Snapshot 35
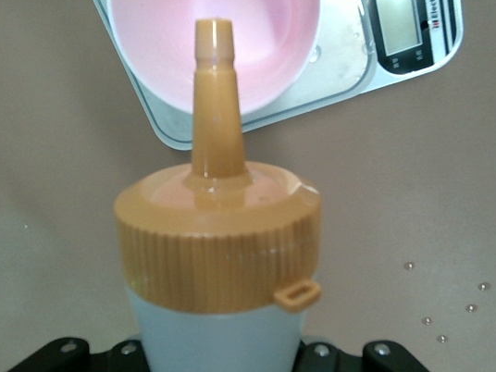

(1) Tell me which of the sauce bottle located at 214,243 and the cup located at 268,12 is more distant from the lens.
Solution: cup
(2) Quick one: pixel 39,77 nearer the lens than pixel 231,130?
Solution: no
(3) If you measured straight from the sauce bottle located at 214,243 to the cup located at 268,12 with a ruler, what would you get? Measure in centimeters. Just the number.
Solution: 16.2
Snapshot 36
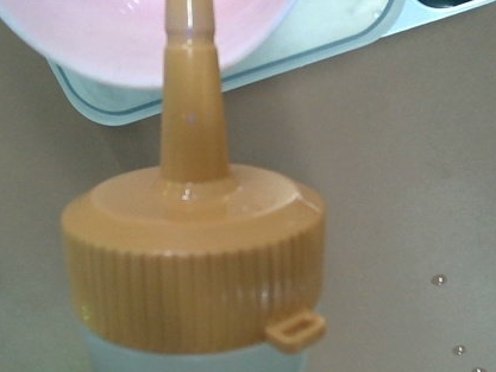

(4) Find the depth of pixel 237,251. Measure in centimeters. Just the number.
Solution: 7.0
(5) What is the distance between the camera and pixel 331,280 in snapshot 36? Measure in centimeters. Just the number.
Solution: 29.0
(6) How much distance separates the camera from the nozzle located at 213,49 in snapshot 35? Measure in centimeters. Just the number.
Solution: 9.6
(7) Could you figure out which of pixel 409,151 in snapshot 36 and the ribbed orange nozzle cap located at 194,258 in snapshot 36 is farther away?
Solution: pixel 409,151 in snapshot 36
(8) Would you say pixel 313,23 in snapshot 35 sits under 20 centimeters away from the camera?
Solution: yes
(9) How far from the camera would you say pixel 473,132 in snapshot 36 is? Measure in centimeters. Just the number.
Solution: 23.7
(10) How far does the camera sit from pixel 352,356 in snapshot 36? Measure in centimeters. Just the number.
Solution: 32.3
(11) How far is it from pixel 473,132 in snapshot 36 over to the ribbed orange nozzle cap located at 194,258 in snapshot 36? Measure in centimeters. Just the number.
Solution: 21.3
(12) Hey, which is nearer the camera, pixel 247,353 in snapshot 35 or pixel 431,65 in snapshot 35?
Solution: pixel 247,353 in snapshot 35
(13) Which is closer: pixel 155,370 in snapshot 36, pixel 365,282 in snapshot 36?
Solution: pixel 155,370 in snapshot 36
